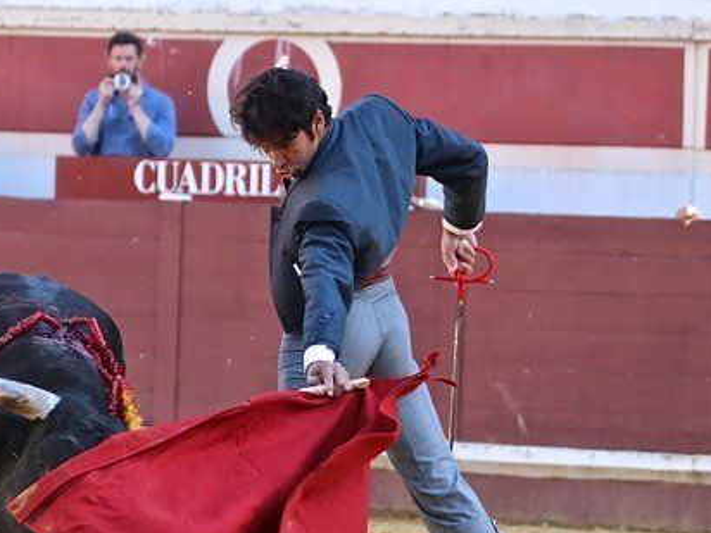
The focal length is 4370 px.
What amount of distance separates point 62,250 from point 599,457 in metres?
2.41

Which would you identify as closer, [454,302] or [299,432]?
[299,432]

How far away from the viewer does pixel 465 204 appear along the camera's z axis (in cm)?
907

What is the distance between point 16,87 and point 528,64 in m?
2.38

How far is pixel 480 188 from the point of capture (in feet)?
29.8

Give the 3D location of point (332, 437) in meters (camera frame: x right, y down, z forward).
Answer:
(-0.05, 0.33, 8.52)

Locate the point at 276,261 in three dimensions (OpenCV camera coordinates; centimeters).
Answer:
(-16, -1, 863)

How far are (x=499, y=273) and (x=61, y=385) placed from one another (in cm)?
816

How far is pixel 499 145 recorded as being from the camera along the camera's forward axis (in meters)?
19.4

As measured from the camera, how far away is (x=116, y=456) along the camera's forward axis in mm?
8348

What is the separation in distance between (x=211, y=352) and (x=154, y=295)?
0.35m

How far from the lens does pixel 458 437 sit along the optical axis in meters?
17.6

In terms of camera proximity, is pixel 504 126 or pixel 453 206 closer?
pixel 453 206

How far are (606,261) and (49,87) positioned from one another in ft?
11.2

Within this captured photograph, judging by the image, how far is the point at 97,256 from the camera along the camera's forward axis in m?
18.1

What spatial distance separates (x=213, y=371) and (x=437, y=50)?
2268 mm

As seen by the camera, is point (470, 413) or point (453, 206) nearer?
point (453, 206)

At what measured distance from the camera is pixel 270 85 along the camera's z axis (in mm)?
8298

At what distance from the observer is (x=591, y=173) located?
19.4 m

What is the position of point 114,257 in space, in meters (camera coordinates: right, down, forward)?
(-1.00, -0.04, 18.07)

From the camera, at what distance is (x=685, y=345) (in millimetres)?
17428
